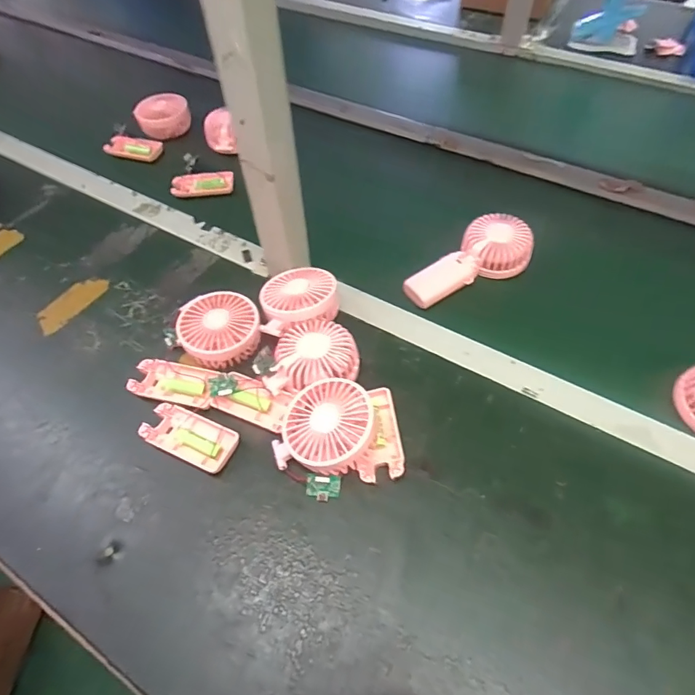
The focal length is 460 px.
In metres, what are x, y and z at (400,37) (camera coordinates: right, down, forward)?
(0.108, -0.637, 0.935)

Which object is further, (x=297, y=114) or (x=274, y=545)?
(x=297, y=114)

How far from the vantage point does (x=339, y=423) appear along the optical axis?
1.370 ft

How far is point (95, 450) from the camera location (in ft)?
1.50

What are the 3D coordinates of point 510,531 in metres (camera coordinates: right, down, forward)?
(0.145, 0.163, 0.403)

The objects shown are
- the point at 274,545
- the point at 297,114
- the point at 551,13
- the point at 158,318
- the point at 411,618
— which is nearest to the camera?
the point at 411,618

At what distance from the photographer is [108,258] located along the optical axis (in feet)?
2.09

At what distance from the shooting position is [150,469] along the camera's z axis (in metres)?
0.44

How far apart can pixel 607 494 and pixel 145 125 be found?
0.86 meters

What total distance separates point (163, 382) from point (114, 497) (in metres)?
0.12

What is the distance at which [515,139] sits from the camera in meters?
1.08

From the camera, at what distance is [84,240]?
2.120 ft

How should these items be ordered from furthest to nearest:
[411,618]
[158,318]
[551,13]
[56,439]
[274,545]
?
[551,13] > [158,318] > [56,439] > [274,545] > [411,618]

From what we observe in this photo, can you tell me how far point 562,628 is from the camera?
0.36 meters

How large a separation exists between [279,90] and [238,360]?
10.74 inches

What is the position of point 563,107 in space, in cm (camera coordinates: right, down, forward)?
(48.3, -53.5, 101.8)

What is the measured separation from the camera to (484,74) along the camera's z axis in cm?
100.1

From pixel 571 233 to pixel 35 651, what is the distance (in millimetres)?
1251

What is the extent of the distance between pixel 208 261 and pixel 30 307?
227mm

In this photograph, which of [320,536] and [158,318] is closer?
[320,536]

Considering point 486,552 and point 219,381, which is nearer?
point 486,552

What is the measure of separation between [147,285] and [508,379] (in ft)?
1.55

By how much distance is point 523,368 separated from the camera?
50.7 centimetres
